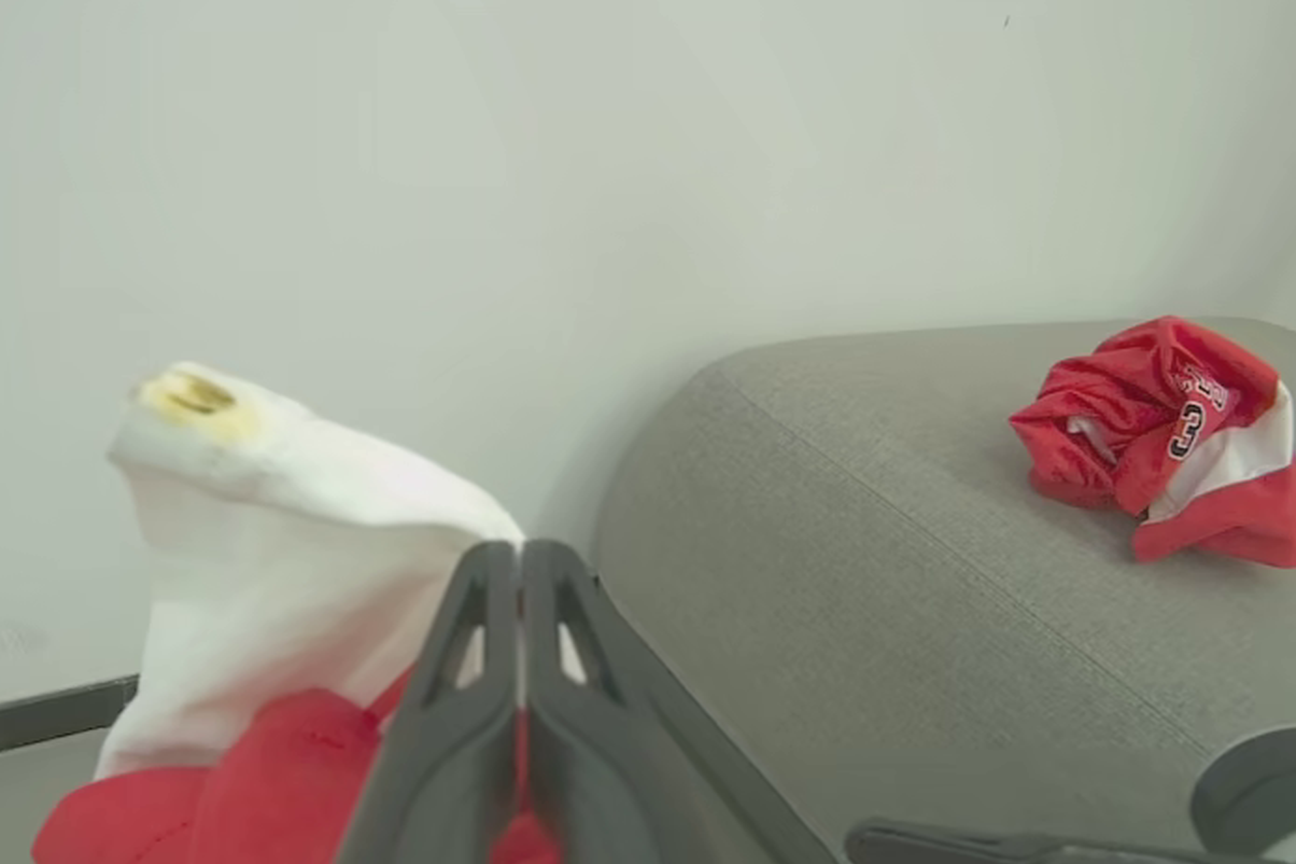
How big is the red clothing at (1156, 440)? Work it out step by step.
True span ≈ 12.6 cm
Opposite edges: (1137, 326), (1175, 551)
Span in pixels = √((1175 - 1137)² + (551 - 326)²) = 228 px
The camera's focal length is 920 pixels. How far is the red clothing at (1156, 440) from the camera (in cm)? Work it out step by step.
Distance = focal length · true span / span in pixels = 920 · 12.6 / 228 = 50.8 cm
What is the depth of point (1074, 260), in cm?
95.5
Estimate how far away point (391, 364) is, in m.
0.622
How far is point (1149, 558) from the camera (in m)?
0.495
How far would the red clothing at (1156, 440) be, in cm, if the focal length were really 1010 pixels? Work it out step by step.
Distance = focal length · true span / span in pixels = 1010 · 12.6 / 228 = 55.8 cm
